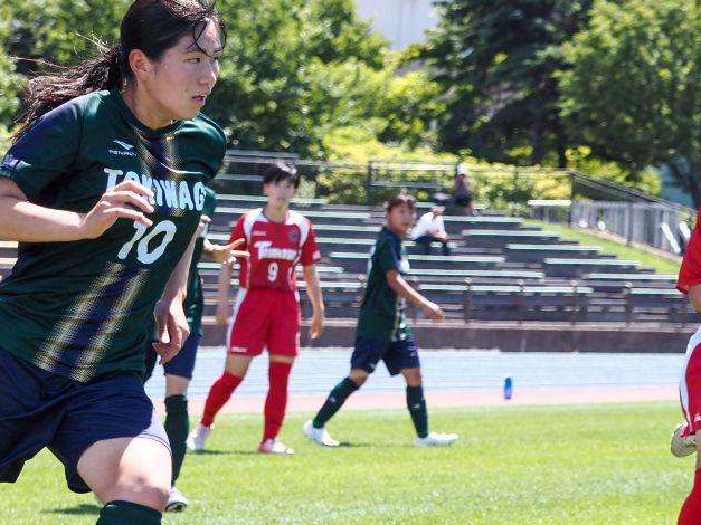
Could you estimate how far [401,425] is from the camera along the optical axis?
692 inches

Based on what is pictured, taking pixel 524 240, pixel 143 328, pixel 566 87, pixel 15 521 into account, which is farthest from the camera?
pixel 566 87

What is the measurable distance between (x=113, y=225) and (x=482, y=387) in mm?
21648

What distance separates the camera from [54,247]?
451 cm

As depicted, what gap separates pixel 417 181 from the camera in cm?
4023

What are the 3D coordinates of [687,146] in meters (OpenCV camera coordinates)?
(10.07, -3.47, 52.92)

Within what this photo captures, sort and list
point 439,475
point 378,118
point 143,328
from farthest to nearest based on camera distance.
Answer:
point 378,118
point 439,475
point 143,328

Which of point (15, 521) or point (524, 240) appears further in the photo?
point (524, 240)

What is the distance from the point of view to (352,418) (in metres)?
18.5

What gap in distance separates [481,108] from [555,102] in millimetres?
3445

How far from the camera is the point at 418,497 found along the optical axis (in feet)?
35.0

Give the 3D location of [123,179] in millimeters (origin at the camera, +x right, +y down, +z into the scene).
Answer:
(-599, -221, 4517)

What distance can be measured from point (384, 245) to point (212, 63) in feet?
30.9

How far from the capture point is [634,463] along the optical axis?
43.9ft

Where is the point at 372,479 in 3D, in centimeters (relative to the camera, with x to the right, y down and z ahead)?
(15, 148, 1175)

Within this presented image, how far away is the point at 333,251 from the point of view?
35.5 meters

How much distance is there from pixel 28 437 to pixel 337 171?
3532 cm

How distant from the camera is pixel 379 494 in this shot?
35.5 ft

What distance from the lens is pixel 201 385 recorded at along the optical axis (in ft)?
77.5

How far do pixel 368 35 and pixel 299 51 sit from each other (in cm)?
2269

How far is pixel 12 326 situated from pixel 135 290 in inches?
13.6

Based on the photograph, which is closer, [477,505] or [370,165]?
[477,505]
